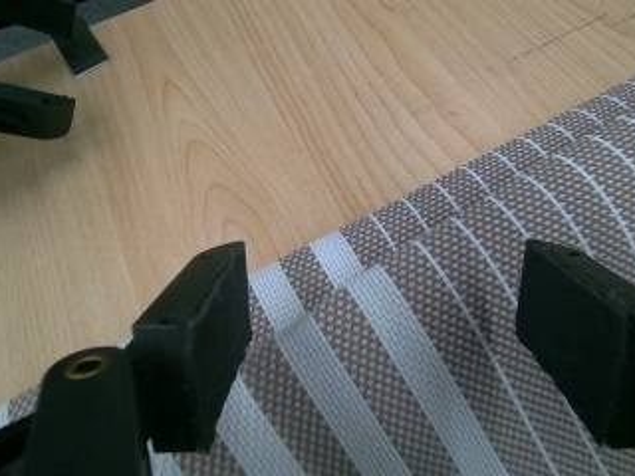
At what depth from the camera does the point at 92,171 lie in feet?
0.705

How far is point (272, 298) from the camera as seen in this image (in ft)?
0.456

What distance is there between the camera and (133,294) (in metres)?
0.186

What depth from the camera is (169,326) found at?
0.217 ft

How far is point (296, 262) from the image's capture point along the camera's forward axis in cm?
14.6

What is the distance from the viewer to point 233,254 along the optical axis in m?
0.092

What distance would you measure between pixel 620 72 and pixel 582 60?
1.8cm

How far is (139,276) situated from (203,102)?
9.5 centimetres

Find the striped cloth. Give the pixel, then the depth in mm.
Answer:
[544,199], 133 mm

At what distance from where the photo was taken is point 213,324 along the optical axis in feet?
0.248

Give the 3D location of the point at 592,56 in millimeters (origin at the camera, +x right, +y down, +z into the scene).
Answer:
(135, -89, 202)

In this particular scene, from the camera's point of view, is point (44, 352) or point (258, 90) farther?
point (258, 90)

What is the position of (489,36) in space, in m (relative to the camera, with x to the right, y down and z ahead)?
(0.089, -0.104, 0.217)

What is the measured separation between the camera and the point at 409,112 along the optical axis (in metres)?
0.205

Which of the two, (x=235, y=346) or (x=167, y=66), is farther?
(x=167, y=66)

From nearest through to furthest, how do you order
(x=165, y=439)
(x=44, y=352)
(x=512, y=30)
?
1. (x=165, y=439)
2. (x=44, y=352)
3. (x=512, y=30)

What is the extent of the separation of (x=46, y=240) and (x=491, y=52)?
0.756 feet
